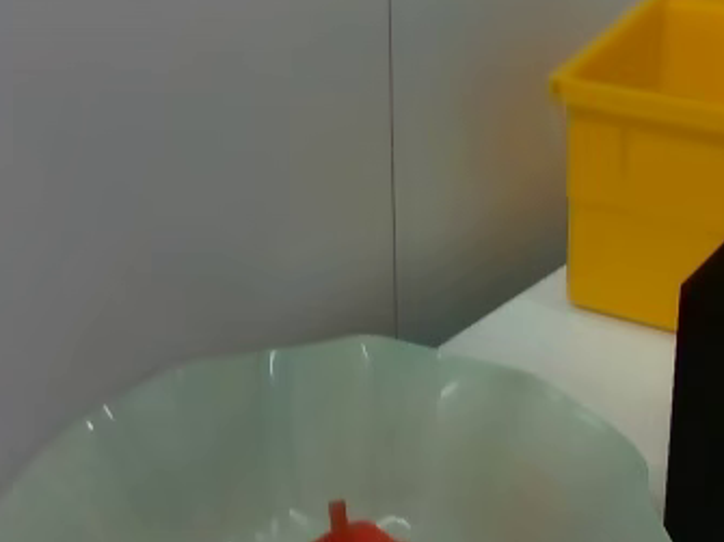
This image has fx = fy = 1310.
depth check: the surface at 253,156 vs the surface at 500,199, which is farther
the surface at 500,199
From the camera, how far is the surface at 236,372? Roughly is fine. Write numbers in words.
forty-eight centimetres
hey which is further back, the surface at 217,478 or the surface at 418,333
the surface at 418,333
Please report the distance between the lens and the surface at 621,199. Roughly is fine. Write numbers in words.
fifty-six centimetres
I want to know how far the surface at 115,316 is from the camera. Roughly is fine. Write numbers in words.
forty-nine centimetres
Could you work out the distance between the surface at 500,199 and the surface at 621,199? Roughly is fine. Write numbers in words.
ten centimetres
